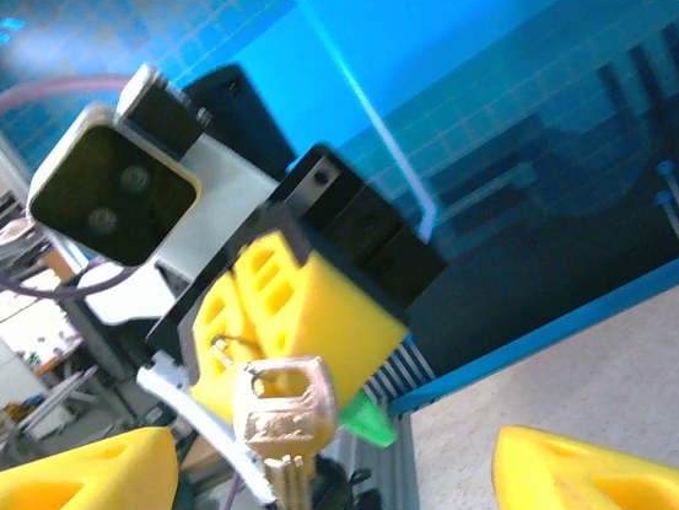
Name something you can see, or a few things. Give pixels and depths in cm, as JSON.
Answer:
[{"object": "silver key", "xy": [285, 420], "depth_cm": 9.9}]

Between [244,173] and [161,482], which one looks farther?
[244,173]

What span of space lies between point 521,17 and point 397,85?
0.600 feet

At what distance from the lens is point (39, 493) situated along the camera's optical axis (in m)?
0.070

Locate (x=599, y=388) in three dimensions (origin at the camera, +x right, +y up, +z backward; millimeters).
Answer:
(312, -161, -576)

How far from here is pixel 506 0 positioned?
2.143 ft

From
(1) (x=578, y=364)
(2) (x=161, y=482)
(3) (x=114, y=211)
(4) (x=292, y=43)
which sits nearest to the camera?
(2) (x=161, y=482)

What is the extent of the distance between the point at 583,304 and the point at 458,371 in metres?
0.224

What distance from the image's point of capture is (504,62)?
26.54 inches

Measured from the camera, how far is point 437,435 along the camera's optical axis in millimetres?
671

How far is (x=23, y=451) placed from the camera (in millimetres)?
3140

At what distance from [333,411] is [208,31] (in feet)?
2.342

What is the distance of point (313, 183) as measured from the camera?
0.180m

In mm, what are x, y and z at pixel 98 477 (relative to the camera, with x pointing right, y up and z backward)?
(-36, -33, -69)

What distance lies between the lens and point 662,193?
0.708 metres

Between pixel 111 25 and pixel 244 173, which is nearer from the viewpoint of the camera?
pixel 244 173

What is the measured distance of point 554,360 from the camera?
67.1 cm

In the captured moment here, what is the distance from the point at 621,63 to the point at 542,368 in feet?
1.406
